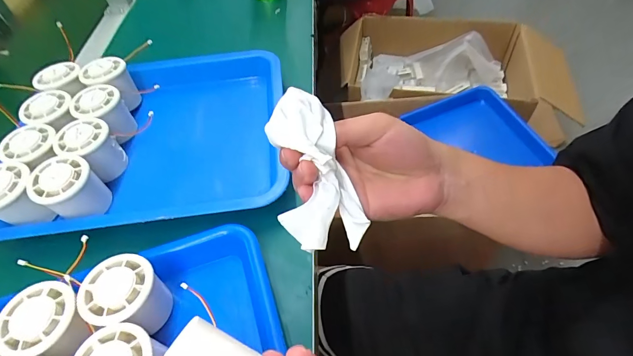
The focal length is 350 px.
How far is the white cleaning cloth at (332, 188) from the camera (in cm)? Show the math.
Edges: (293, 87), (353, 250)
True size ≈ 12.2 cm
Size in the image = √((353 − 293)² + (250 − 87)²) = 174 px
Distance = focal length × true size ÷ size in the image = 350 × 12.2 ÷ 174 = 24.5 cm
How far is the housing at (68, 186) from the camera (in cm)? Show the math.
Edges: (26, 191), (111, 191)
True size ≈ 8.8 cm
Size in the image = 111 − 26 = 85 px
Distance = focal length × true size ÷ size in the image = 350 × 8.8 ÷ 85 = 36.2 cm
